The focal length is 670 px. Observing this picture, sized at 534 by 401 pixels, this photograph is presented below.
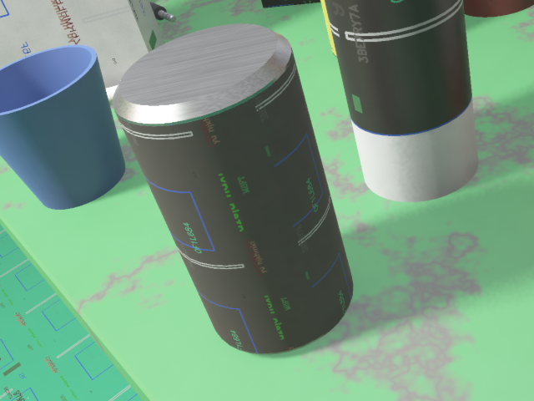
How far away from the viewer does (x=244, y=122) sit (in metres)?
0.21

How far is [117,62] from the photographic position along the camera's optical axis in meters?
0.53

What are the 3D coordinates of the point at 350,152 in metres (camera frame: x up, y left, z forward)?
(0.028, -0.048, 0.384)

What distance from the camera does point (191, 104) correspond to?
210mm

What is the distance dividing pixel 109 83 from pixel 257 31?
32.1 centimetres

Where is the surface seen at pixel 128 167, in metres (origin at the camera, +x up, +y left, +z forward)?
(0.022, 0.091, 0.440)

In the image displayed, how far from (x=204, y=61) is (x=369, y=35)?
0.09 m

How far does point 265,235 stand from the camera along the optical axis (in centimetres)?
23.9

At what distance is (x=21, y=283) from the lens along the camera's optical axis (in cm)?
150.4

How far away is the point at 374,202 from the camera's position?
343 millimetres

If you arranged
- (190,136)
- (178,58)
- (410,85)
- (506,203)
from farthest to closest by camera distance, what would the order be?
(506,203)
(410,85)
(178,58)
(190,136)

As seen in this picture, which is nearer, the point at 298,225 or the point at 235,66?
the point at 235,66

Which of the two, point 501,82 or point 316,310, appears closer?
point 316,310

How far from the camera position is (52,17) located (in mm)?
503

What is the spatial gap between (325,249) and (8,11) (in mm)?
360

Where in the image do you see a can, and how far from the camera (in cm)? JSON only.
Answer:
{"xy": [240, 183], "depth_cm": 22.5}

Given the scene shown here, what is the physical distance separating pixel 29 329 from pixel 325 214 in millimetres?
1250

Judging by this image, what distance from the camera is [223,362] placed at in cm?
28.4
